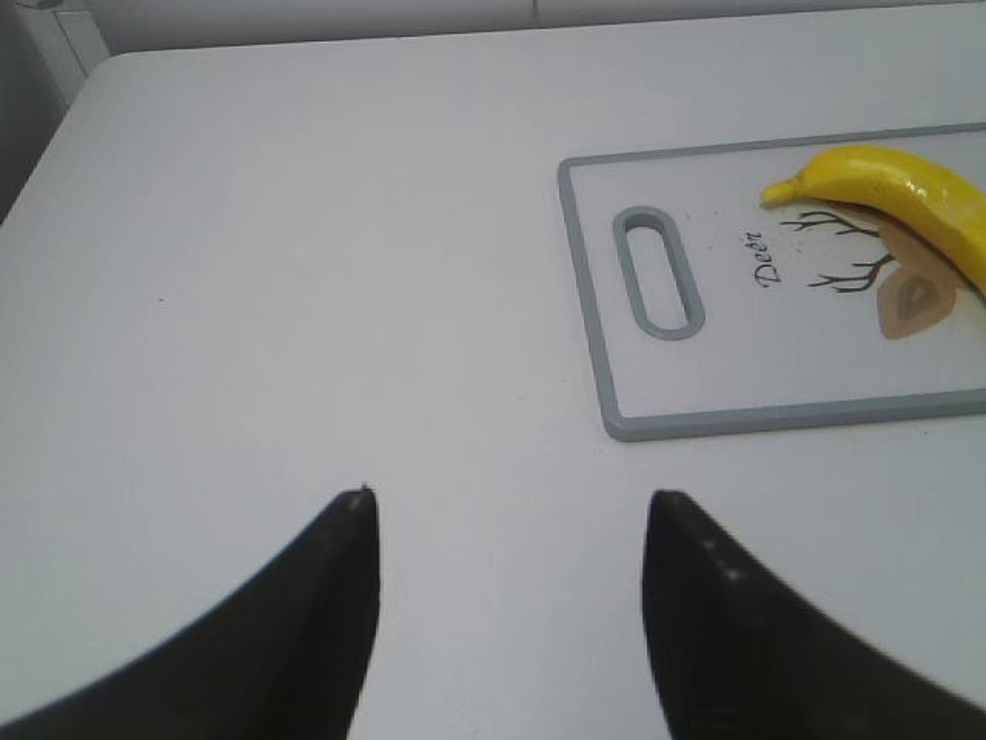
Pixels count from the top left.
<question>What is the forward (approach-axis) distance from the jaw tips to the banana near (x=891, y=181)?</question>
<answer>Counting only the direction the gripper points, the banana near (x=891, y=181) is ahead of the jaw tips by 356 mm.</answer>
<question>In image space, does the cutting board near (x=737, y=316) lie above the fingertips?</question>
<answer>Yes.</answer>
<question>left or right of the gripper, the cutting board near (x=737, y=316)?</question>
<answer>For alignment with the cutting board near (x=737, y=316), the direction of travel is right.</answer>
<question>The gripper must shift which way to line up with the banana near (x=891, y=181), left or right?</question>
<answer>Relative to the end effector, the banana near (x=891, y=181) falls on the right.</answer>
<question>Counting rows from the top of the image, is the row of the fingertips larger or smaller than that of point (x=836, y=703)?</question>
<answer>The row number is smaller for the fingertips.</answer>
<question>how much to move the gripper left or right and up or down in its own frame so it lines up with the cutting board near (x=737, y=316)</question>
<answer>The in-plane displacement from the gripper axis to the cutting board near (x=737, y=316) amounts to 131 mm to the right and 60 mm down.</answer>
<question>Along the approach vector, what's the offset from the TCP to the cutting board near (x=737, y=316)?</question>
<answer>The along-axis distance from the fingertips to the cutting board near (x=737, y=316) works out to 304 mm.</answer>
